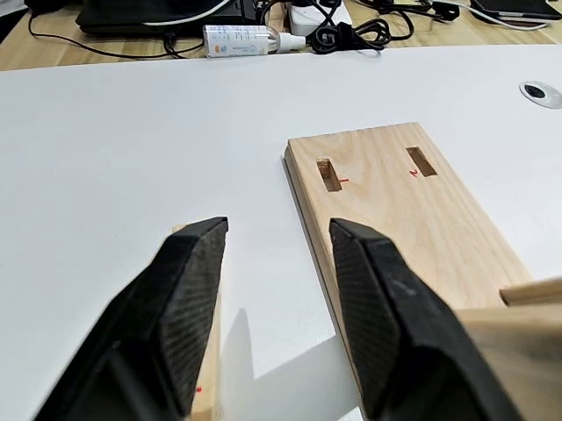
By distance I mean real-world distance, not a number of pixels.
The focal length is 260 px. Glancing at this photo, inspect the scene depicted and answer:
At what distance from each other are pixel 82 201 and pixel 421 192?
0.31 meters

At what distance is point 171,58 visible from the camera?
403 mm

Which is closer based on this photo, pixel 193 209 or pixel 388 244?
pixel 388 244

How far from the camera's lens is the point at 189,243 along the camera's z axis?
7.2cm

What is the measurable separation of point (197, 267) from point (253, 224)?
171 mm

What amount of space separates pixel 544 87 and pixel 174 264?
0.56 metres

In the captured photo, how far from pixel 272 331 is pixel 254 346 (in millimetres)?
16

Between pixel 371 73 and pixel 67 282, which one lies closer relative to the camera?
pixel 67 282

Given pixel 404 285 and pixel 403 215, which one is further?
pixel 403 215

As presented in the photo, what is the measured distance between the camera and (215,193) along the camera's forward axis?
0.26 metres

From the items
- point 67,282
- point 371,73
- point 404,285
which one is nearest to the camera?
point 404,285

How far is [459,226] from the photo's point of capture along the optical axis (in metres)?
0.21

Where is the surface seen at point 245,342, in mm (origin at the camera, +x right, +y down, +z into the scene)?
(-24, 89, 189)

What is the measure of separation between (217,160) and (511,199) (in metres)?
0.30

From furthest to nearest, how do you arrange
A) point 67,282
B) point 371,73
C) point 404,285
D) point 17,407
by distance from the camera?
point 371,73
point 67,282
point 17,407
point 404,285

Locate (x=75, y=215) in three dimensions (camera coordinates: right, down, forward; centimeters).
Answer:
(-18.4, -0.2, 24.1)

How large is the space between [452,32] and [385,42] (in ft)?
0.57

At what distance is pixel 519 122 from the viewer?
337 mm

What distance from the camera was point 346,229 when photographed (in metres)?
0.08

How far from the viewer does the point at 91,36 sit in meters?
0.43

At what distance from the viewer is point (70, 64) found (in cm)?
39.1

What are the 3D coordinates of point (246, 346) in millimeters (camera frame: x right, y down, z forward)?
(-23, 91, 187)

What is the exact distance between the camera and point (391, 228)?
0.694 feet
